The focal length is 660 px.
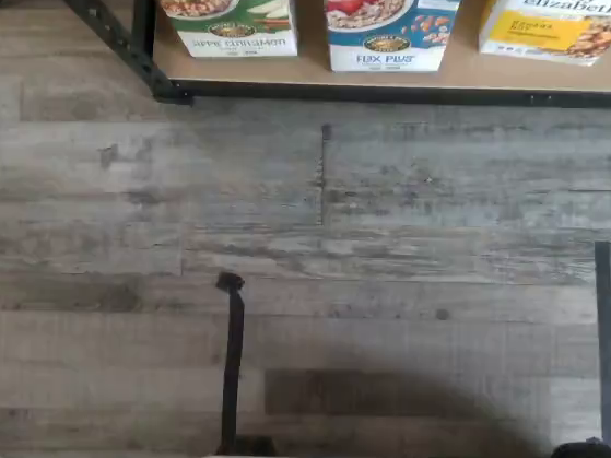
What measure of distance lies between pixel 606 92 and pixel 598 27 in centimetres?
12.7

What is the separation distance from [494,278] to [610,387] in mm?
190

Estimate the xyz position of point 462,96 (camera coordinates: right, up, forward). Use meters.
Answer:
(0.192, 0.161, 0.802)

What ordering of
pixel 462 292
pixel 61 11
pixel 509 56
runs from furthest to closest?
1. pixel 61 11
2. pixel 462 292
3. pixel 509 56

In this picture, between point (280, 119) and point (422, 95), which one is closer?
point (422, 95)

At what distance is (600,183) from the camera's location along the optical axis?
0.817 meters

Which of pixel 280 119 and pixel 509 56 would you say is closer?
pixel 509 56

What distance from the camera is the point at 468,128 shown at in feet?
2.752

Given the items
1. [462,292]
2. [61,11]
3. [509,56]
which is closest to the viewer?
[509,56]

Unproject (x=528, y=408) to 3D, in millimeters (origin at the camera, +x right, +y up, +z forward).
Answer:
(273, -219, 798)

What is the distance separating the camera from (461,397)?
807 mm

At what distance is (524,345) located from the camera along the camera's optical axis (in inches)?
31.70

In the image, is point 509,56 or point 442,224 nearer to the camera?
point 509,56

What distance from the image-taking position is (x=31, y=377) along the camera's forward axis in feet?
2.823

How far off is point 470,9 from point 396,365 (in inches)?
17.22

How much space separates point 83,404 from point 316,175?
416mm

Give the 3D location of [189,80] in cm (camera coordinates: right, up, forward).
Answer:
(-13.8, 17.7, 79.8)

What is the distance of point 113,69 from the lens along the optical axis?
890 mm

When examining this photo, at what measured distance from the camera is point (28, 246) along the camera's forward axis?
2.875 feet

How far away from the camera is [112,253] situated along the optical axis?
2.838 feet

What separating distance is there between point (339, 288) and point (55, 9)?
0.533 meters

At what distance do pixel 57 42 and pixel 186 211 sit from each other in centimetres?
28.9

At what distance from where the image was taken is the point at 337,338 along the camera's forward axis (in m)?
0.828
